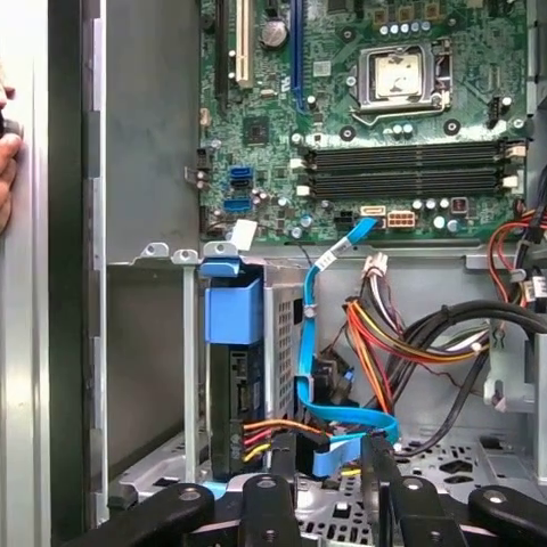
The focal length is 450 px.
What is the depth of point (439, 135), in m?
0.332
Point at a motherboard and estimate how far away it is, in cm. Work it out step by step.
Location: (348, 111)
Endpoints: (199, 121), (528, 121)
Size in pixels = 528 - 199 = 329 px
Real size ≈ 25.0 cm
Depth = focal length × real size / size in pixels = 450 × 25.0 / 329 = 34.2 cm
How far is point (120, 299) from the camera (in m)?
0.271
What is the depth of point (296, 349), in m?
0.282
